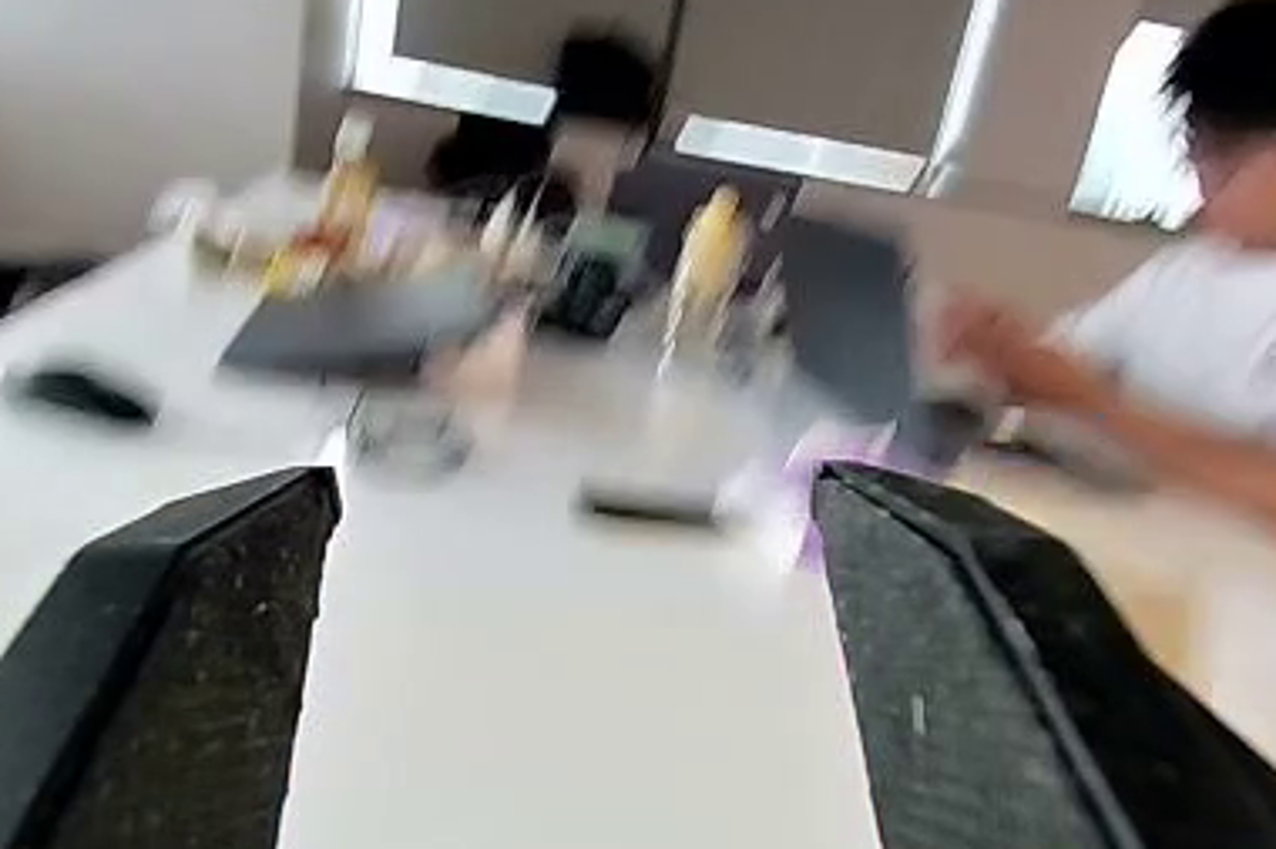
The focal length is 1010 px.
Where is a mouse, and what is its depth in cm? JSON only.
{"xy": [68, 390], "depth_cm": 69.1}
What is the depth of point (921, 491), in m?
0.09
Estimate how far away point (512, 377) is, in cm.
99.8
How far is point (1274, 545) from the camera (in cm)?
94.5
